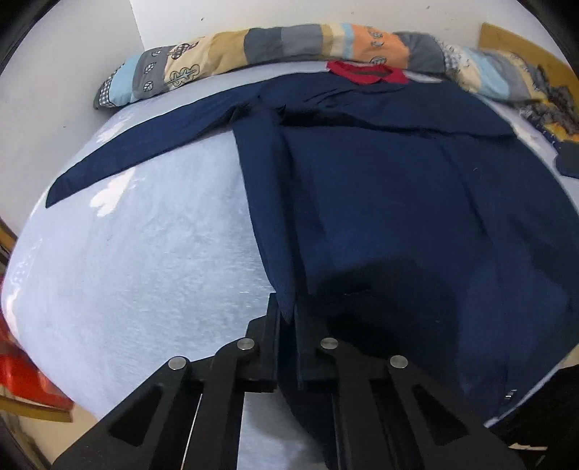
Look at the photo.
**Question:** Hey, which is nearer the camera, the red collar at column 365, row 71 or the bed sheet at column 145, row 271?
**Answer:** bed sheet

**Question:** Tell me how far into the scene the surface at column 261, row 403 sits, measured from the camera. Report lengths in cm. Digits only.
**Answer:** 9.9

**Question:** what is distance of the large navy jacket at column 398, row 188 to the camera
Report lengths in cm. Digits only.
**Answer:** 17.1

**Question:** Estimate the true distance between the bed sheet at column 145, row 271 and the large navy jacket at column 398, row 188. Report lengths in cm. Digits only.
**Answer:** 22.7

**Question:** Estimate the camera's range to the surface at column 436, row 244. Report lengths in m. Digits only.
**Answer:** 0.142

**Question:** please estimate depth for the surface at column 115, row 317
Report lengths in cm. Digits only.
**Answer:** 13.6

